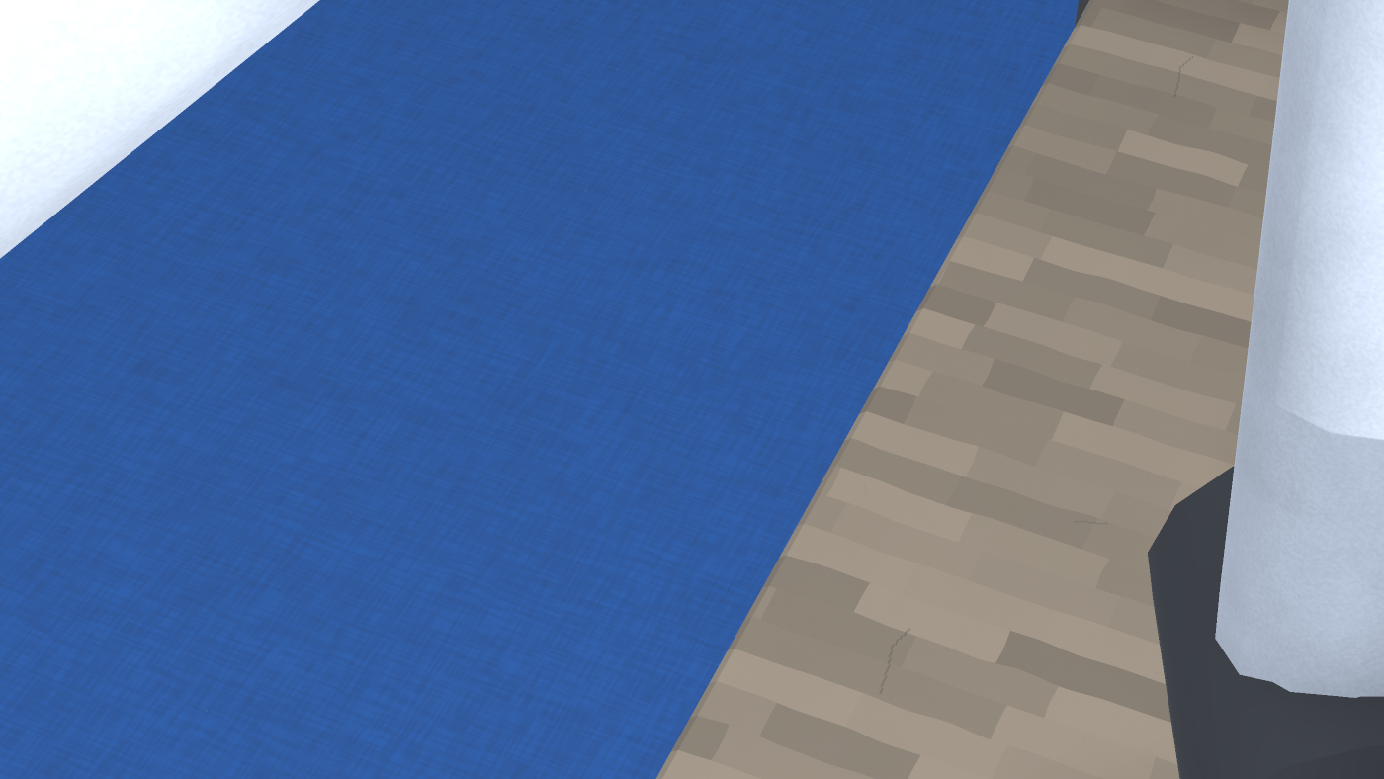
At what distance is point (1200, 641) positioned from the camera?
466 millimetres

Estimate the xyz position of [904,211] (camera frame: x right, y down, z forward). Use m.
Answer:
(0.182, -0.153, 2.148)

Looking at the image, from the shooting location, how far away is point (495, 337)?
2.03 metres

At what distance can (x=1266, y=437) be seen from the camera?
16.18 inches

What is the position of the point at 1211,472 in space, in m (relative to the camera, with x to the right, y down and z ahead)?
(0.140, 0.022, 0.674)

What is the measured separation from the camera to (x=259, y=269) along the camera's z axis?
6.840ft

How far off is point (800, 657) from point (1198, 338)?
16.5 centimetres

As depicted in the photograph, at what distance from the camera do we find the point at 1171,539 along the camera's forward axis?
0.49 m

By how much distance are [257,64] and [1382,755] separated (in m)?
1.95

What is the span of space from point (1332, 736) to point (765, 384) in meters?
1.57

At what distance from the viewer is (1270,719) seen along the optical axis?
44.2cm

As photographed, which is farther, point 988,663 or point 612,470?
point 612,470

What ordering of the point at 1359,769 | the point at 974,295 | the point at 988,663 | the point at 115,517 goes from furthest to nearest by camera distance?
the point at 115,517 > the point at 974,295 > the point at 988,663 > the point at 1359,769

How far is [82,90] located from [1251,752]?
0.884 feet

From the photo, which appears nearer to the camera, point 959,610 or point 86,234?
point 959,610

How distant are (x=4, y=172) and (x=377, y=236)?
188.1 centimetres

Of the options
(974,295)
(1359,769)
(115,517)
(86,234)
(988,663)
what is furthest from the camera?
(86,234)

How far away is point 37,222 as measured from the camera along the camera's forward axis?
0.863 feet

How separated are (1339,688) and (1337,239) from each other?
0.330 ft

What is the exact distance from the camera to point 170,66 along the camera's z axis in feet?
0.82

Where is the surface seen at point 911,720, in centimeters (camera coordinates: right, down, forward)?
(5.4, 8.1, 61.4)

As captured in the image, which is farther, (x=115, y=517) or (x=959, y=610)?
(x=115, y=517)

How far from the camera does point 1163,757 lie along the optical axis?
1.991 feet
